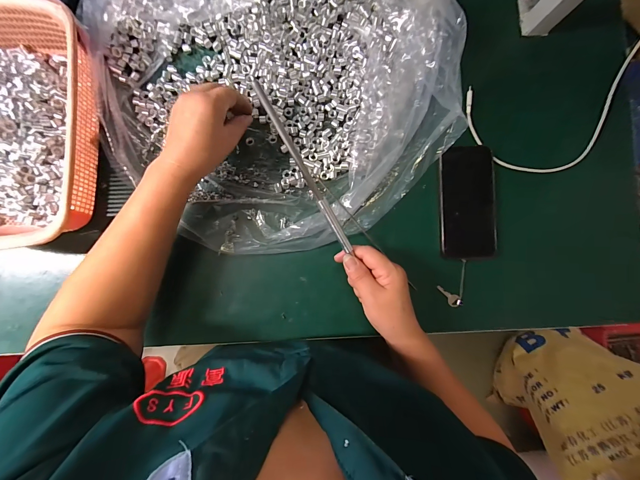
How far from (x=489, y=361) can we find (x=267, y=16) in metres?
1.303

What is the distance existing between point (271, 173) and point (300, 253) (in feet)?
0.397

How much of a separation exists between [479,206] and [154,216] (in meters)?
0.410

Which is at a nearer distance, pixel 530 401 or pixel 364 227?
pixel 364 227

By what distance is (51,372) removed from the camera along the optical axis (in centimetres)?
21.8

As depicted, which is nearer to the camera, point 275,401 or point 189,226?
point 275,401

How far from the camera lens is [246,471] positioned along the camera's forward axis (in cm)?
16.3

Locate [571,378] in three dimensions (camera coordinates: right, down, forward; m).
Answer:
(0.754, 0.416, 0.829)

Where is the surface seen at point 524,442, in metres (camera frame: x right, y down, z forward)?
(0.760, 0.754, 1.029)

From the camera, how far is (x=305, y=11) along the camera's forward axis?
391 mm

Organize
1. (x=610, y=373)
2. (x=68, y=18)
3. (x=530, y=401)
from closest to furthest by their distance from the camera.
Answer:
(x=68, y=18) → (x=610, y=373) → (x=530, y=401)

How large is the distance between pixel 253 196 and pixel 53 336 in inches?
9.80

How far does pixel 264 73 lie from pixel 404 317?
14.66 inches

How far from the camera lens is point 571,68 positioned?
1.208 feet

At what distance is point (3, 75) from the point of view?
0.350 m

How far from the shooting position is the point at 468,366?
1.134 meters

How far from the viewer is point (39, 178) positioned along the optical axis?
0.353 meters

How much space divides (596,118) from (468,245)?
25.6 centimetres

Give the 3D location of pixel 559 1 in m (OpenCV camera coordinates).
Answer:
(0.302, -0.301, 0.348)

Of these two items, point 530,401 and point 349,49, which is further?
point 530,401

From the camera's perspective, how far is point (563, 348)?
2.932ft

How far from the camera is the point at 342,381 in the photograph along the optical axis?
24.7 centimetres

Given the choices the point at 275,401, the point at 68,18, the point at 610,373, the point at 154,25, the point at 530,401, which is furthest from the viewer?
the point at 530,401
